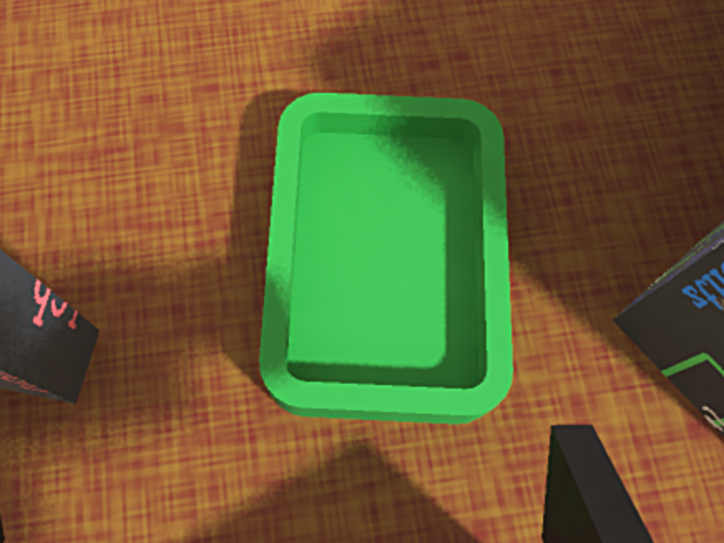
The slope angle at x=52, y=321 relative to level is 90 deg.
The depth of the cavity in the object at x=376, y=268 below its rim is 0.010 metres.
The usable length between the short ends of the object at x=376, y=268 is 0.060 metres.
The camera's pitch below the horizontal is 73 deg.
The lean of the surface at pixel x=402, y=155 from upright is 90 deg.
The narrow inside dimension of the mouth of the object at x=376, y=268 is 0.040 metres.
